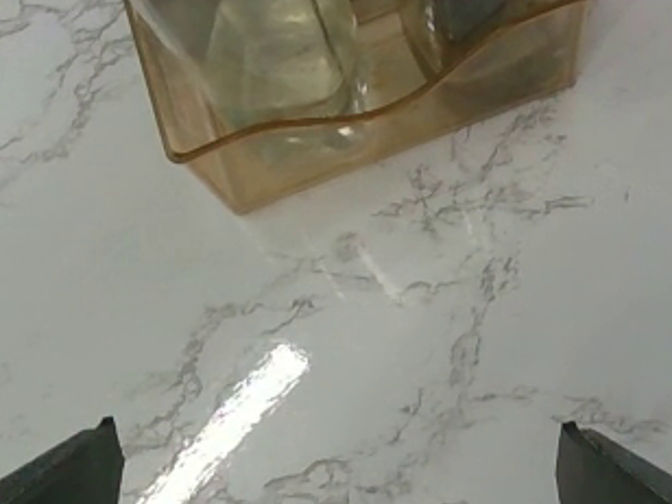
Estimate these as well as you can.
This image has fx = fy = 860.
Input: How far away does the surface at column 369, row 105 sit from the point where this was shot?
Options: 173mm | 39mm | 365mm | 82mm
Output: 365mm
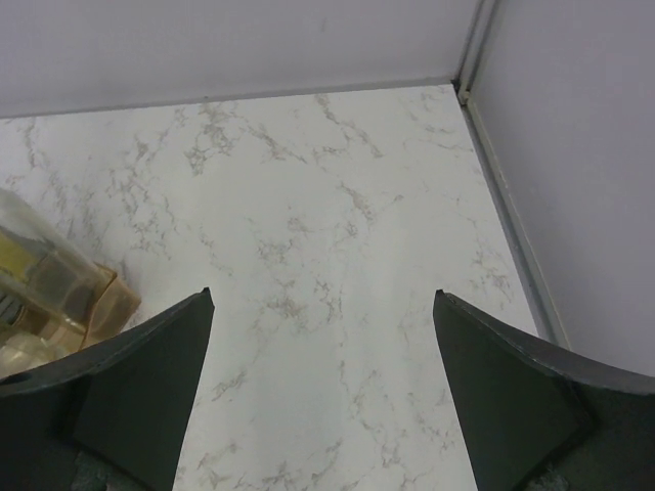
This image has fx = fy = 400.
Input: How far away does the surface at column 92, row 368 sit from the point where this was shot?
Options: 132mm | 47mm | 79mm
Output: 79mm
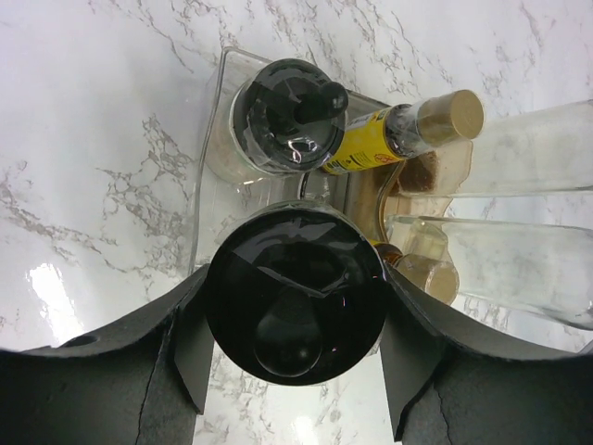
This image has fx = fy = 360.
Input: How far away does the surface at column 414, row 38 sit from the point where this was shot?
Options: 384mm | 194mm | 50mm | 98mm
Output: 384mm
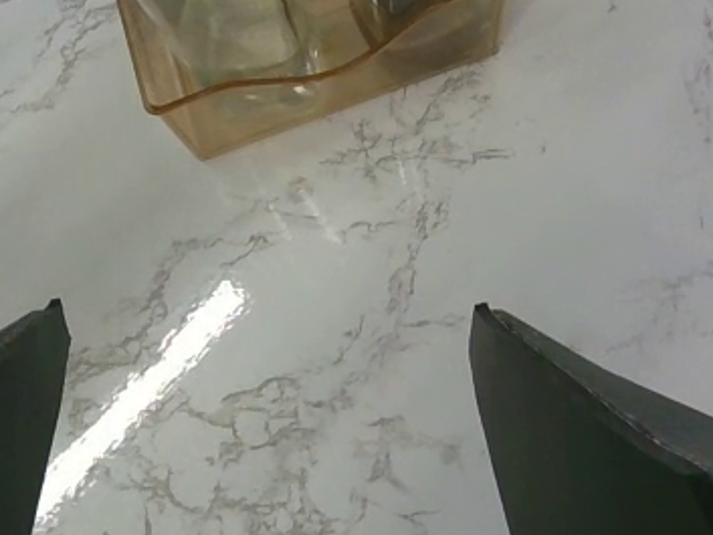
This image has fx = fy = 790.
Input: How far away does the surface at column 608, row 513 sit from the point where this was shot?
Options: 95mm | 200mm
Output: 95mm
